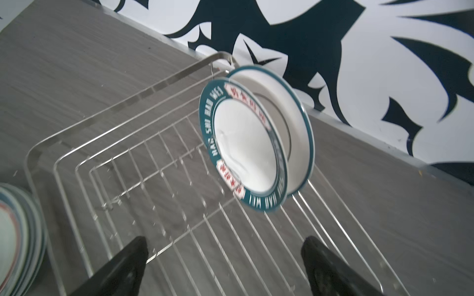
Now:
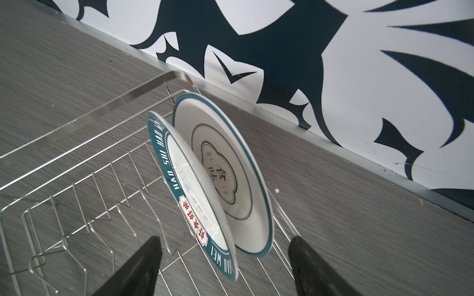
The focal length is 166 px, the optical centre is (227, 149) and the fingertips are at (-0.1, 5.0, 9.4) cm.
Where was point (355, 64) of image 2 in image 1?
[369, 49]
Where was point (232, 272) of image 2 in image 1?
[274, 204]
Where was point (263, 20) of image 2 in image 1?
[294, 11]
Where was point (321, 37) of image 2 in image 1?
[341, 26]
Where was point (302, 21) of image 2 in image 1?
[328, 13]
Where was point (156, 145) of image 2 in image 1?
[203, 115]
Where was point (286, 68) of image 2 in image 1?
[309, 54]
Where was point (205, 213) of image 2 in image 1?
[245, 168]
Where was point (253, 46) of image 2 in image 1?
[281, 34]
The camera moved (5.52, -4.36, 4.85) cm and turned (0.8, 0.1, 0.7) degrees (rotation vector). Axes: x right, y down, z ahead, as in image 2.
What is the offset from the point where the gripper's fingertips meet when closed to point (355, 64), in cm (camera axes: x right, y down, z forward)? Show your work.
Match in image 1: (369, 49)
Lens distortion: small, but non-square pixels can throw off triangulation
Depth by eye ≈ 21.1 cm
Right of the camera ≈ 16.4 cm
Down from the camera ≈ -10.1 cm
From the fingertips = (right, down, depth) - fingertips = (16.4, -10.1, 21.1) - (-0.1, 5.0, 9.4) = (16.5, -15.1, 11.7) cm
If I closed now, would that point be between the fingertips? no
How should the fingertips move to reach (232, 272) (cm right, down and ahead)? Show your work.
Match in image 1: (274, 204)
Lens distortion: small
With the camera's turn undone = (274, 204) rotated by (-0.8, -0.1, -0.7) degrees = (275, 206)
Parallax in y = 206 - 272 = -66 px
Pixels from centre = 206 - 149 = 57 px
Depth = (focal length * move down - pixels from centre * move ahead) / parallax = (166 * (-4.36) - 57 * 4.85) / (-66) = (-723.76 - 276.45) / (-66) = -1000.21 / (-66) = 15.2 cm
Right of the camera ≈ 0.5 cm
Down from the camera ≈ 10.5 cm
From the fingertips = (right, down, depth) - fingertips = (0.5, 10.5, 15.2) - (-0.1, 5.0, 9.4) = (0.6, 5.5, 5.8) cm
If I closed now, would that point be between the fingertips? no
